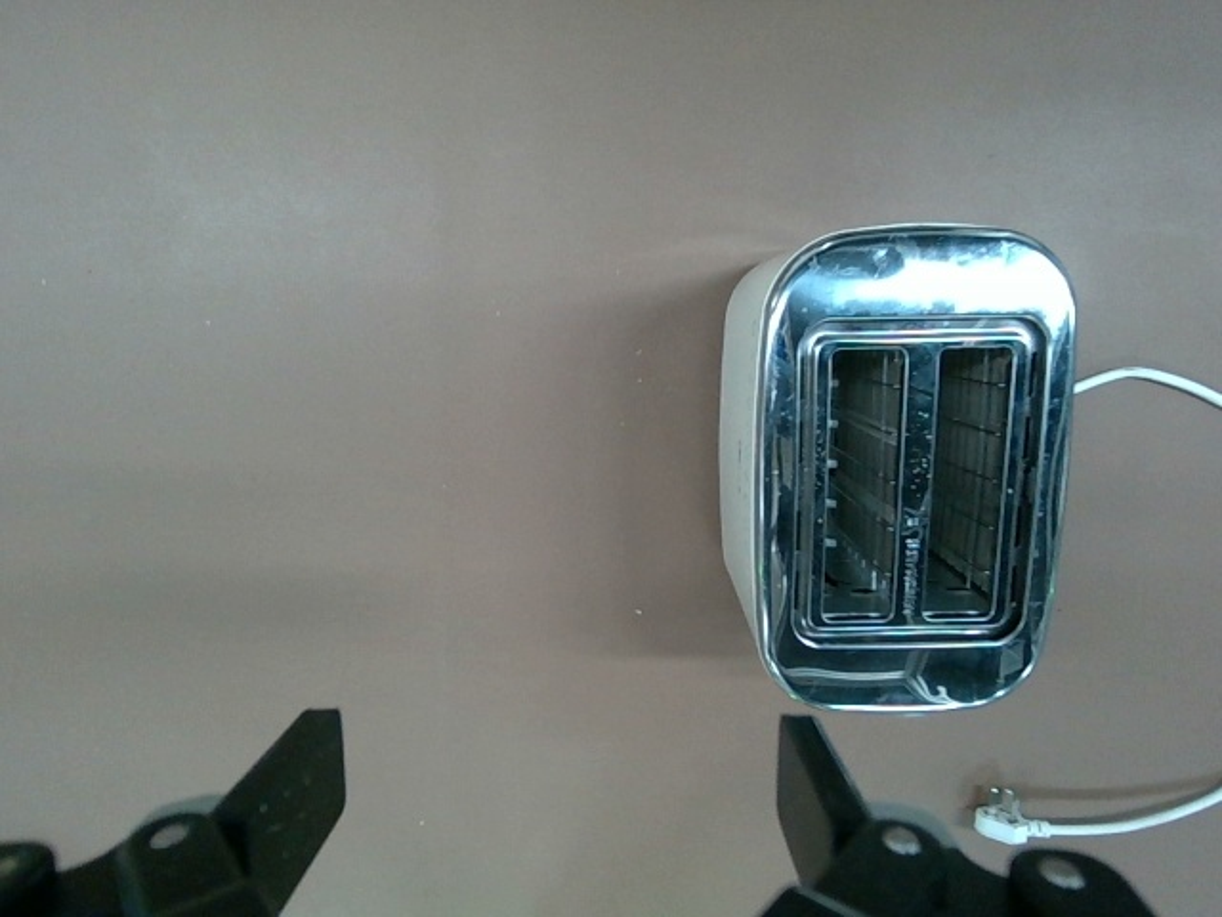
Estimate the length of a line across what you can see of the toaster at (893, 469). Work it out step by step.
Real span ≈ 24.4 cm
Edge pixels: (885, 709), (902, 226)
Apparent span = √((902 - 885)² + (709 - 226)²) = 483 px
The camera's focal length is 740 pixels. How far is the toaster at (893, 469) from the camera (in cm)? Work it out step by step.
Distance = focal length · real span / apparent span = 740 · 24.4 / 483 = 37.4 cm
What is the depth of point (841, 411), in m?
0.45
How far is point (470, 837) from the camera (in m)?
0.61
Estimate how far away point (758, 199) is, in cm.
51.3
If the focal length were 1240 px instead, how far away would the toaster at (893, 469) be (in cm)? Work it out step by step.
Distance = focal length · real span / apparent span = 1240 · 24.4 / 483 = 62.6 cm
